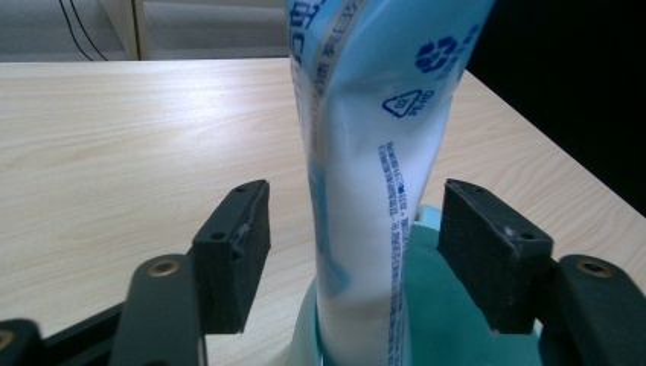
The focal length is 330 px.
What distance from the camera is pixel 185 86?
0.302m

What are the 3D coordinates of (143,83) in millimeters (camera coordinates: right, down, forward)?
(-157, -87, 287)

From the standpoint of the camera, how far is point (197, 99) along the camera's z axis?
29.4 centimetres

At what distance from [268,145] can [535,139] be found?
1.234 feet

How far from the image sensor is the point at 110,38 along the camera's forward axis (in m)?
1.297

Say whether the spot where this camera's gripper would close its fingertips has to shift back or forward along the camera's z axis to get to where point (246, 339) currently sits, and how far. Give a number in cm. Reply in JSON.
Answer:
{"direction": "forward", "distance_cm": 6.8}

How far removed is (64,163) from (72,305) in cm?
9.9

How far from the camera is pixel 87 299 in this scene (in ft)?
0.558

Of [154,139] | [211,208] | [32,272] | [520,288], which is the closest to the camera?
[520,288]

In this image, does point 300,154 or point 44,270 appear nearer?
point 44,270

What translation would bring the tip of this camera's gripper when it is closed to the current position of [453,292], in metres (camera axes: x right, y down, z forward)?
(0.048, 0.041, 0.033)

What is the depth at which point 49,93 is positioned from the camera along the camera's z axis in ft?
0.815

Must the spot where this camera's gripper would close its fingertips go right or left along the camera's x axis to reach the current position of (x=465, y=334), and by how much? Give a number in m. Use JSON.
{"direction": "right", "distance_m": 0.053}

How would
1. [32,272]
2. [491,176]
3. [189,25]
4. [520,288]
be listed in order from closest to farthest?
[520,288], [32,272], [491,176], [189,25]

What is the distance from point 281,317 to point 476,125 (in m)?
0.351

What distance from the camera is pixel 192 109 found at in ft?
0.936

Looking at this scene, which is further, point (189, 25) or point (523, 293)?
point (189, 25)

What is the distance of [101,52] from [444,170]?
4.536 ft

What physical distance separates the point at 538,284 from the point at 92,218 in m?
0.225

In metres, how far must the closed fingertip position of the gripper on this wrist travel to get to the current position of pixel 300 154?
0.180

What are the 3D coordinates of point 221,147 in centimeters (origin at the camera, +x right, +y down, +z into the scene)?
(-8.2, -2.9, 26.7)

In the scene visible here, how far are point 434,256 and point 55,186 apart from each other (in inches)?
8.86

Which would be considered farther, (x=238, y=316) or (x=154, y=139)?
(x=154, y=139)

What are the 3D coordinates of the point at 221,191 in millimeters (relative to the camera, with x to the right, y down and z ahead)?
(-74, 6, 240)

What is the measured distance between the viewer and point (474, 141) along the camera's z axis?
1.297 ft

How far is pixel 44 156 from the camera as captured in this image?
215 mm

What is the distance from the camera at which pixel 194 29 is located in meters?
1.507
